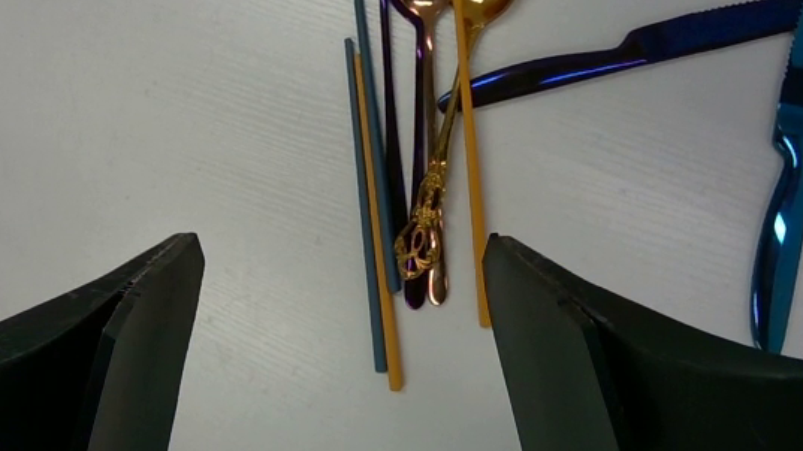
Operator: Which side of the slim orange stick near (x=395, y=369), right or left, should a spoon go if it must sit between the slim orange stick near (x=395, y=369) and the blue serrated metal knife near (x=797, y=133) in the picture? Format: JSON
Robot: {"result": "right"}
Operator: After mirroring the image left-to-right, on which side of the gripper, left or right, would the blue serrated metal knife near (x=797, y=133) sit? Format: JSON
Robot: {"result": "left"}
